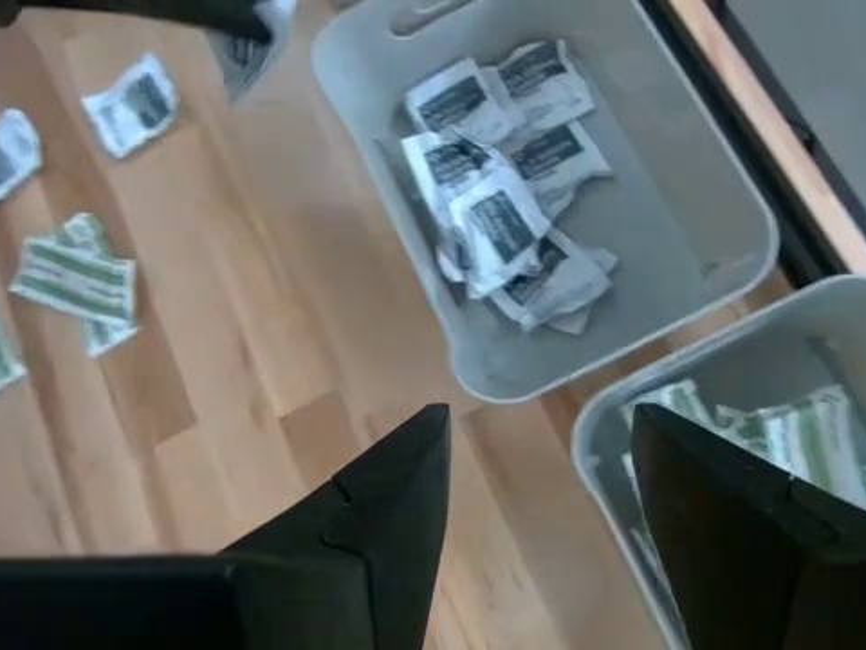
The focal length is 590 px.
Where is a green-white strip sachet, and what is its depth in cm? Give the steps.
Location: (76, 282)
Endpoints: (70, 312), (85, 253)
Span in pixels = sqrt((85 - 70)**2 + (312 - 253)**2) = 61 px
Real span ~ 3.7 cm
Depth = focal length * real span / span in pixels = 590 * 3.7 / 61 = 35.8 cm
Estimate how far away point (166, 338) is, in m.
0.337
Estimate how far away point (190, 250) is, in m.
0.345
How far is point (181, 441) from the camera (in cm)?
32.5
